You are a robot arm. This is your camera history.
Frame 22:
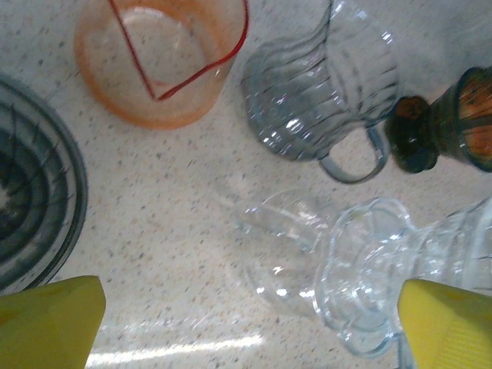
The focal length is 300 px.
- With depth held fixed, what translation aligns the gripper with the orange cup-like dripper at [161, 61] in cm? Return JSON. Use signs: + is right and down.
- {"right_cm": -7.0, "down_cm": -5.2}
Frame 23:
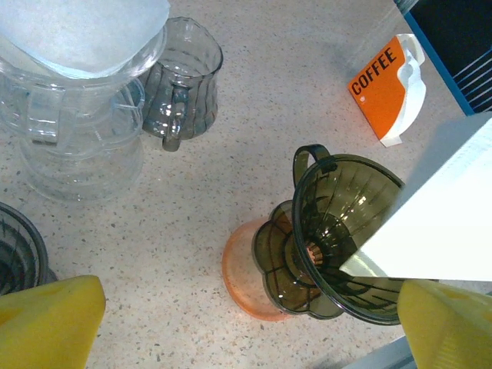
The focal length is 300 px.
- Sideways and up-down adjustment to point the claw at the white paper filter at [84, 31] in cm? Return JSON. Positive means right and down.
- {"right_cm": -8.1, "down_cm": -7.3}
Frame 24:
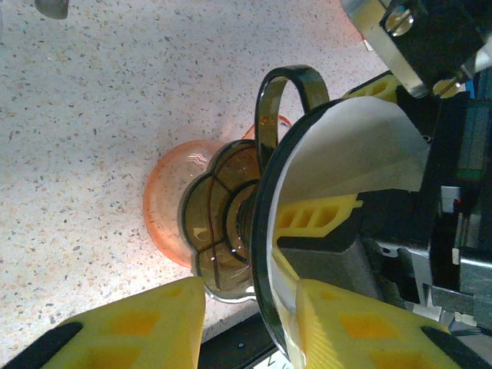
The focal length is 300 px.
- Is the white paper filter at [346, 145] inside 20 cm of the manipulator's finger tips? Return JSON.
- {"result": true}
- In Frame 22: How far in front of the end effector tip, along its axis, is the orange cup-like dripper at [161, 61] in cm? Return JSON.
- {"result_cm": 18.0}
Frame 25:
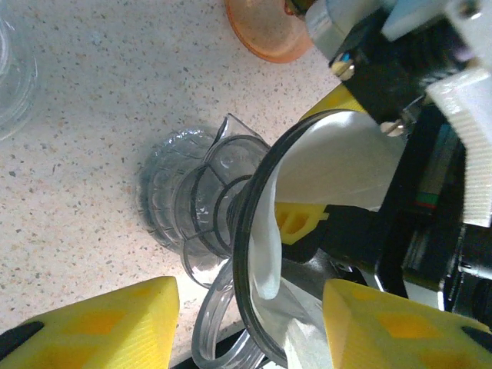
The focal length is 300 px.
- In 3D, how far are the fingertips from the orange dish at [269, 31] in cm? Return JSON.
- {"result_cm": 28.7}
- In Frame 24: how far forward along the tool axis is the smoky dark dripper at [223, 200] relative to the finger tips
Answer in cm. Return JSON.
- {"result_cm": 7.4}
